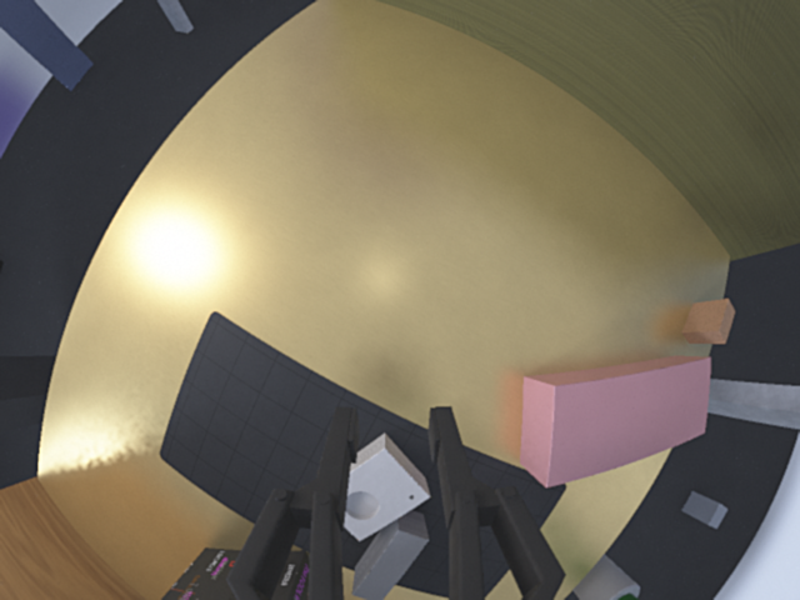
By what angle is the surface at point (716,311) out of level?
roughly 89°
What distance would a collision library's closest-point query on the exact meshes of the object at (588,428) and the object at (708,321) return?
roughly 3.4 centimeters
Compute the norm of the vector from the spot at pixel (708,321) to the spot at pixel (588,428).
roughly 25.5 centimeters
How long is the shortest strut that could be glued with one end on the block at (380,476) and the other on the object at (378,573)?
roughly 0.7 centimeters
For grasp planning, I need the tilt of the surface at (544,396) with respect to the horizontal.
roughly 90°
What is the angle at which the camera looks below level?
roughly 84°
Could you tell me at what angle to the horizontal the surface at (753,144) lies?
roughly 90°
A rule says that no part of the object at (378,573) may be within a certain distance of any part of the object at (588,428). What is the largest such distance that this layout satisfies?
roughly 11.8 centimeters
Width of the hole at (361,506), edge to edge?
roughly 3.3 centimeters
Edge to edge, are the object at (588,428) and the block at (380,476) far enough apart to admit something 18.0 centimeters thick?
no
